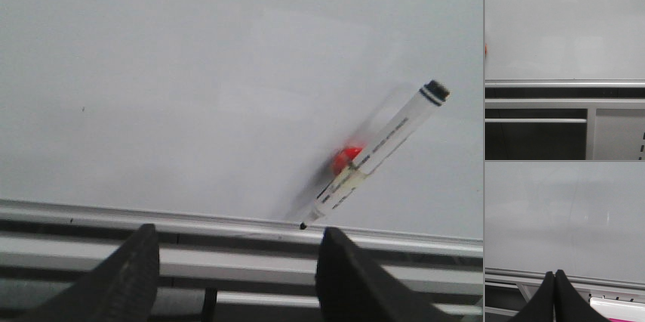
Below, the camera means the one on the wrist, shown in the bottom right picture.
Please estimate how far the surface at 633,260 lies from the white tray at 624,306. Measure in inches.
8.8
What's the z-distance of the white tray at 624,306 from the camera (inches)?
19.8
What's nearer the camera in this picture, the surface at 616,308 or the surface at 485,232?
surface at 485,232
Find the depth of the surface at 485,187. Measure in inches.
10.4
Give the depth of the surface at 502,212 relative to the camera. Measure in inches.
11.7
